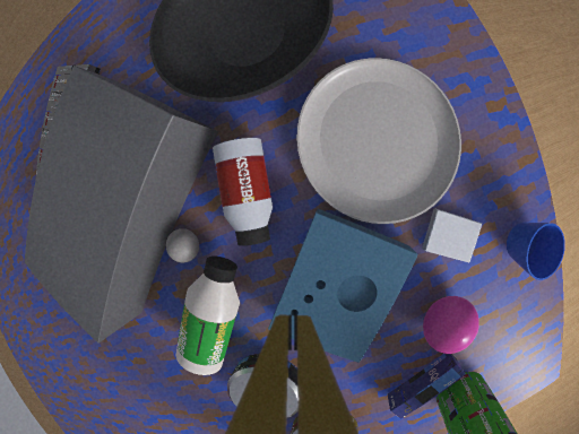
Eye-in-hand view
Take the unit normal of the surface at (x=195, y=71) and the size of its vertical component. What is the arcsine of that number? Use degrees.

~54°

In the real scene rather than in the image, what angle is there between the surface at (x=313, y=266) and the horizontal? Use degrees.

~0°

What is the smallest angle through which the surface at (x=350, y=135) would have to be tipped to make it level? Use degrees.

~0°

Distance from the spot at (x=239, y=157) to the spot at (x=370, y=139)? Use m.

~0.118 m

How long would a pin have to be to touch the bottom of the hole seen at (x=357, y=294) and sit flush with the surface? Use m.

~0.008 m

